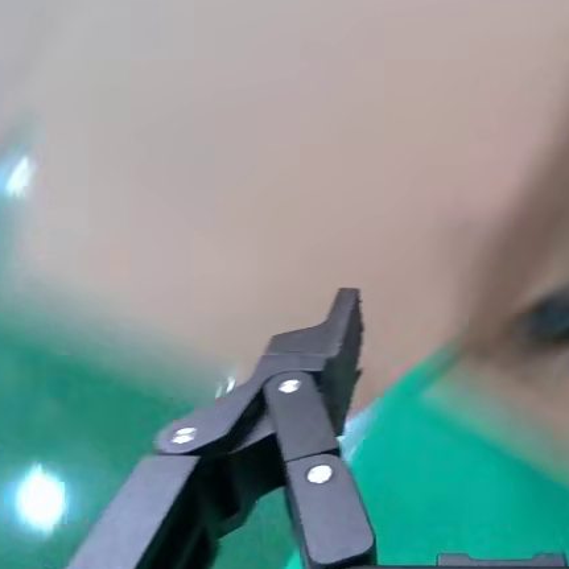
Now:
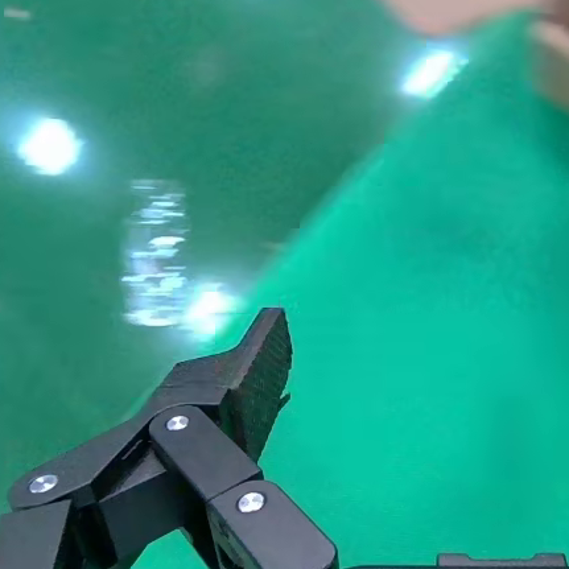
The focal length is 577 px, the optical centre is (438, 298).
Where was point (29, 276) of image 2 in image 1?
hidden
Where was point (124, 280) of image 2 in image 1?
hidden
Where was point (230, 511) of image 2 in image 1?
on the gripper
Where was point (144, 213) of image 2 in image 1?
hidden
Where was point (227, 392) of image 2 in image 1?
on the gripper
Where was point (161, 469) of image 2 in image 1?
on the gripper
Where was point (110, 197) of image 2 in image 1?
hidden
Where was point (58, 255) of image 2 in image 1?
hidden
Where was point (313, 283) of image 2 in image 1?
hidden
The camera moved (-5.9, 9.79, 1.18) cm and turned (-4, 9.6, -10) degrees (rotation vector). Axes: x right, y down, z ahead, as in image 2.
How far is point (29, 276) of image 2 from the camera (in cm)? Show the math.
Same point in image 1: hidden, so can't triangulate
Estimated depth ≈ 32.7 cm
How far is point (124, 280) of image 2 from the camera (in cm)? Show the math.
Same point in image 1: hidden, so can't triangulate
Estimated depth ≈ 31.3 cm
